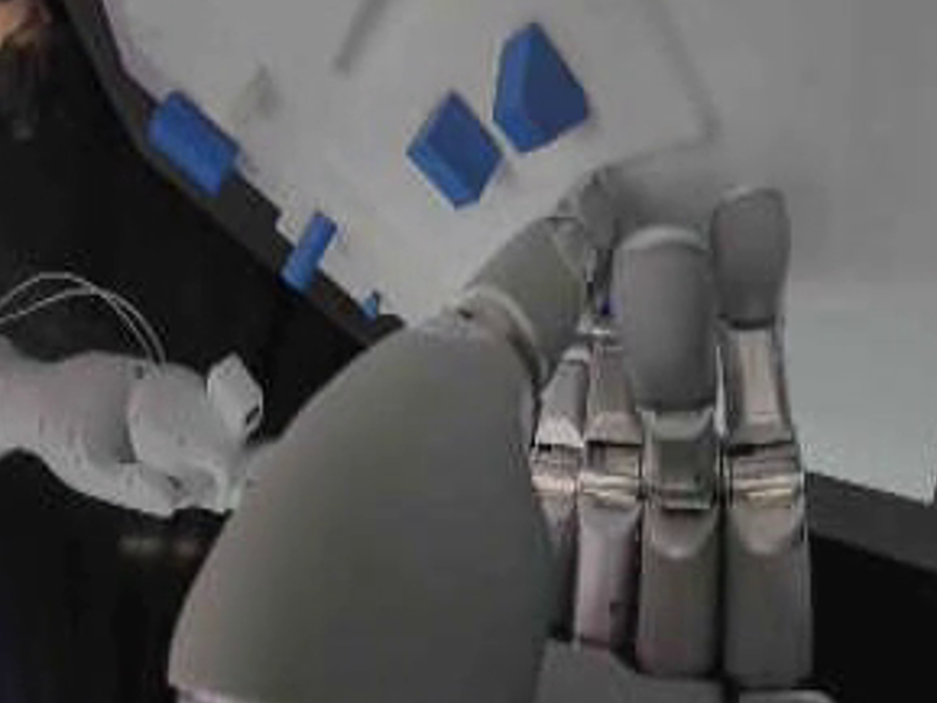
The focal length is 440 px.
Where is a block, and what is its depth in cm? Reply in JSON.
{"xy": [543, 102], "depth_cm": 8.2}
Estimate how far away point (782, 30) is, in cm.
6.0
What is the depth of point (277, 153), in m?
0.230
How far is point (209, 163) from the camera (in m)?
0.242
